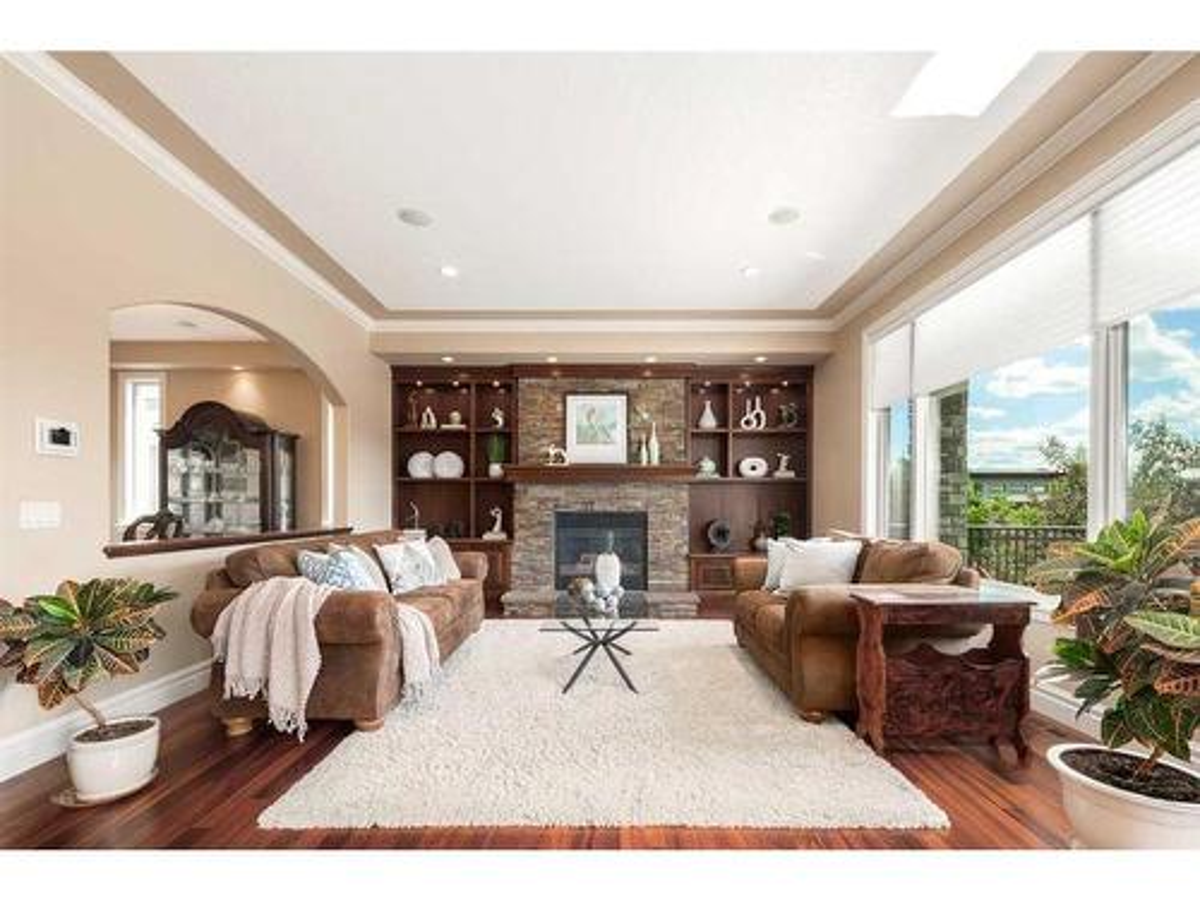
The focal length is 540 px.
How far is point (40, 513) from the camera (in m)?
2.26
